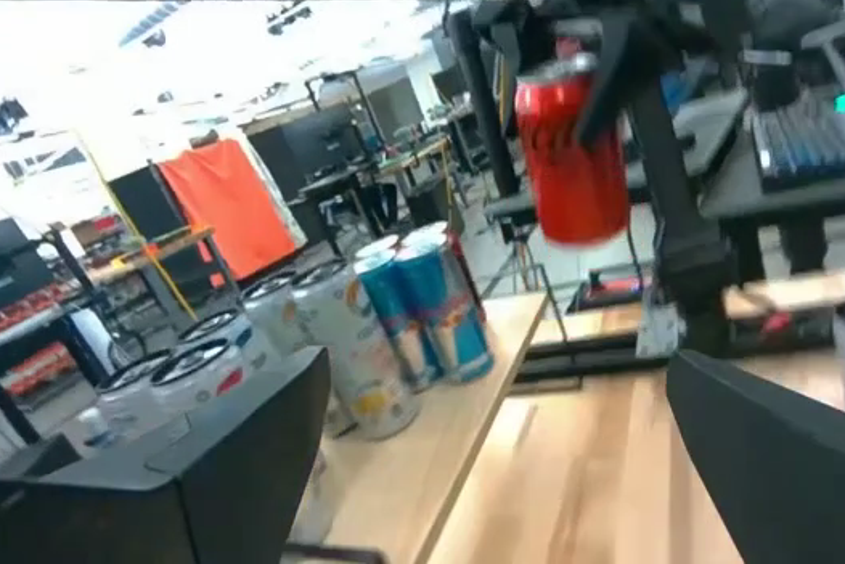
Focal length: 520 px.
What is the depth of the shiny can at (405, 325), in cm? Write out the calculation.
Physical size ≈ 13.8 cm
Endpoints: (371, 254), (432, 381)
Size in pixels = √((432 − 371)² + (381 − 254)²) = 141 px
Depth = focal length × physical size ÷ size in pixels = 520 × 13.8 ÷ 141 = 50.9 cm
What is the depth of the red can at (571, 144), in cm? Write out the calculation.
Physical size ≈ 12.6 cm
Endpoints: (554, 61), (593, 244)
Size in pixels = √((593 − 554)² + (244 − 61)²) = 187 px
Depth = focal length × physical size ÷ size in pixels = 520 × 12.6 ÷ 187 = 35.0 cm
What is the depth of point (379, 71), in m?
4.809
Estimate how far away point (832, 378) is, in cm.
52.8
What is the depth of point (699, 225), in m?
0.577
